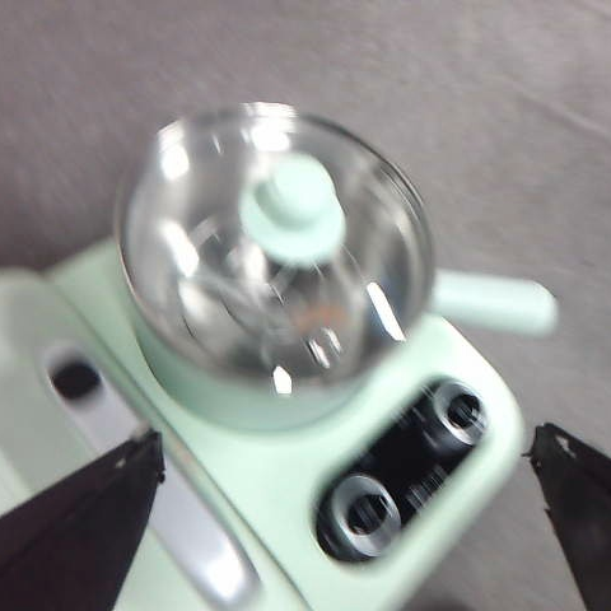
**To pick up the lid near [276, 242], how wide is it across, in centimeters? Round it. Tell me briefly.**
The lid near [276, 242] is roughly 15 cm across.

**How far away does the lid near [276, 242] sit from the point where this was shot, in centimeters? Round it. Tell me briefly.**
The z-distance from the camera to the lid near [276, 242] is 26 cm.

